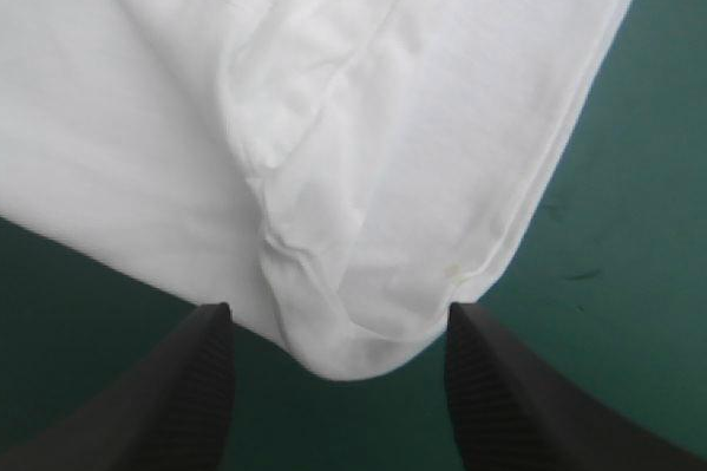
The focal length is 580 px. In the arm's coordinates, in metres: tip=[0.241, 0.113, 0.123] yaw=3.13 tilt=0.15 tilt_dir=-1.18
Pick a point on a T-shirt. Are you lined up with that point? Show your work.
T-shirt: at (365, 339)
Where the gripper would land: (341, 272)
Gap right in the picture: about 0.007 m
Gap up in the picture: about -0.016 m
Picture right, in the arm's axes = (cos(yaw), sin(yaw)) = (cos(3.13), sin(3.13)) = (-1.000, 0.012)
Picture up, in the arm's axes = (-sin(yaw), cos(yaw)) = (-0.012, -1.000)
Move = gap right * picture right + gap up * picture up = 0.007 * (-1.000, 0.012) + (-0.016) * (-0.012, -1.000) = (-0.007, 0.016) m
Target = tip + move = (0.241, 0.113) + (-0.007, 0.016) = (0.234, 0.129) m
Length of the move = sqrt((-0.007)^2 + 0.016^2) = 0.017 m
Lined up (within 0.02 m)? 0.017 < 0.02, so yes
